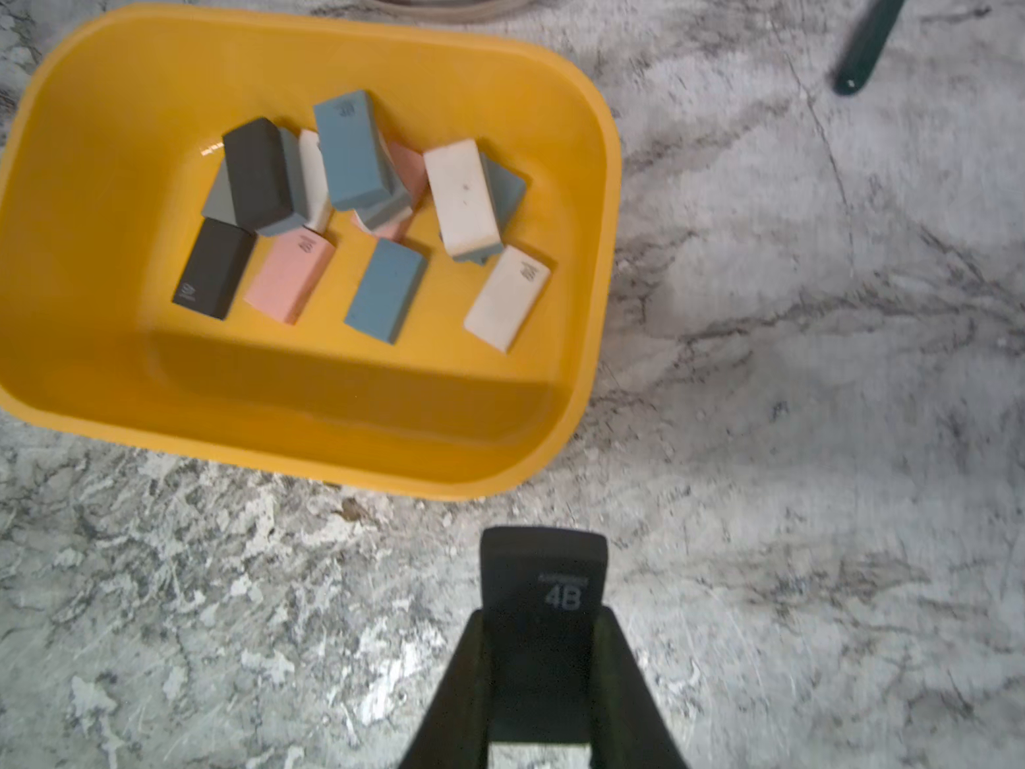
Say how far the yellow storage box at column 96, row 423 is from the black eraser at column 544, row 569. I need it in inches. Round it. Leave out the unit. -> 7
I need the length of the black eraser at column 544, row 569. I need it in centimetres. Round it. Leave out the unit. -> 4
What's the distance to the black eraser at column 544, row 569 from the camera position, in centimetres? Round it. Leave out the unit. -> 8
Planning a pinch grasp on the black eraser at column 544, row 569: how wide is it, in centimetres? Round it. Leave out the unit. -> 2
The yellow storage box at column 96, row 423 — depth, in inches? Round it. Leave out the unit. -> 6
